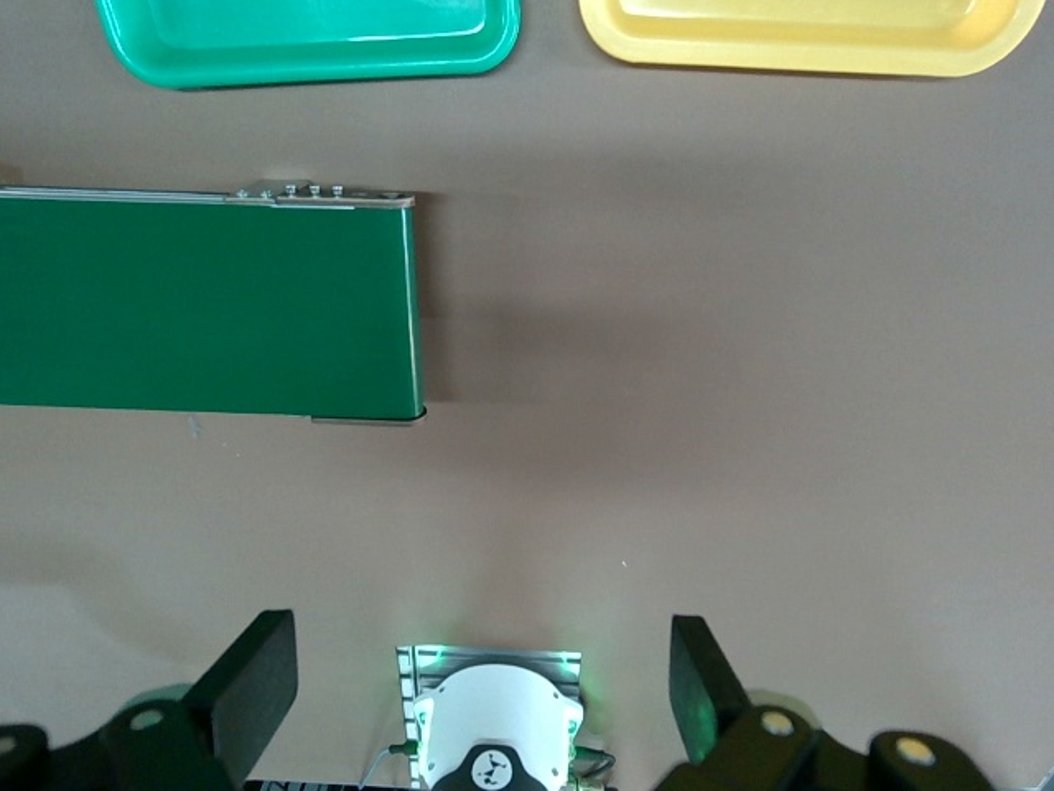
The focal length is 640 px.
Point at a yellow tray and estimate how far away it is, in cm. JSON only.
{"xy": [850, 37], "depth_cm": 38.5}
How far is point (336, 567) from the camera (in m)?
0.626
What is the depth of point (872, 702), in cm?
70.0
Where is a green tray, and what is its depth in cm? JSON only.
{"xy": [173, 42], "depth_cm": 40.5}
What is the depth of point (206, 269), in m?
0.407
